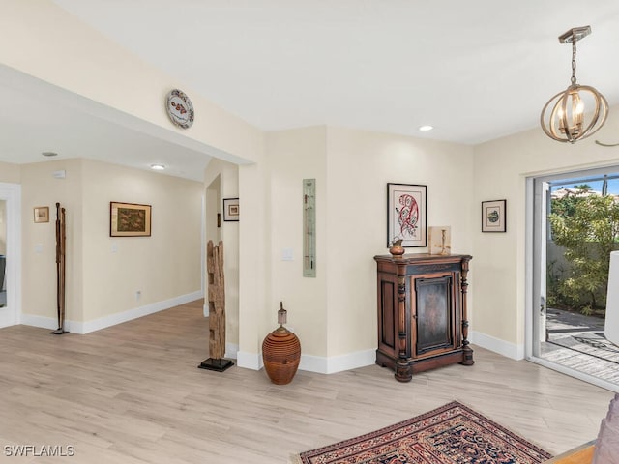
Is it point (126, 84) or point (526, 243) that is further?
point (526, 243)

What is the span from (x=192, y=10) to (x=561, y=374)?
4.12 metres

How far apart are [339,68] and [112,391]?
3.18m

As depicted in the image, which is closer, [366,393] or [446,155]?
[366,393]

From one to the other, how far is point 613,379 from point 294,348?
2.80m

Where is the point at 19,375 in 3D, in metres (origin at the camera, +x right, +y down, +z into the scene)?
(-2.77, 1.38, 3.10)

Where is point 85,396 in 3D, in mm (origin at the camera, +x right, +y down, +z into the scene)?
(-1878, 1383, 2717)

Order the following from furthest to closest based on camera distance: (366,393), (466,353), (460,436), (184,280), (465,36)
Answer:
(184,280) > (466,353) > (366,393) > (460,436) > (465,36)

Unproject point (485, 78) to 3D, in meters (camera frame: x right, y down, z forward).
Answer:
(1.20, -1.05, 2.22)

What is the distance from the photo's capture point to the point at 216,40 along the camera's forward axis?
5.79 ft

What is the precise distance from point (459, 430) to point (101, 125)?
12.9ft

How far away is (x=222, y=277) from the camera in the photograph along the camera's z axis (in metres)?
3.30

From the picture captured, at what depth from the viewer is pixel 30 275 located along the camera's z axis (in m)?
4.80

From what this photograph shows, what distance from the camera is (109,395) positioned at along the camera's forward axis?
2.73 meters

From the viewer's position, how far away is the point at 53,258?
4625mm

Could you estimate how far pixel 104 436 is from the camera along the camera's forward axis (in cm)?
221

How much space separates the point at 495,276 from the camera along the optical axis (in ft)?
11.9

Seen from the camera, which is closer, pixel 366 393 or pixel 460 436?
pixel 460 436

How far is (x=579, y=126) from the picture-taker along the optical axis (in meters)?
1.78

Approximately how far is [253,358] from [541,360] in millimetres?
2966

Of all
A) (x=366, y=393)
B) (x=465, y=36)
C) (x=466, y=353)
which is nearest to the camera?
(x=465, y=36)

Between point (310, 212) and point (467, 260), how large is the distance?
167cm

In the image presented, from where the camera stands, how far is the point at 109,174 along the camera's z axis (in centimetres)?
480
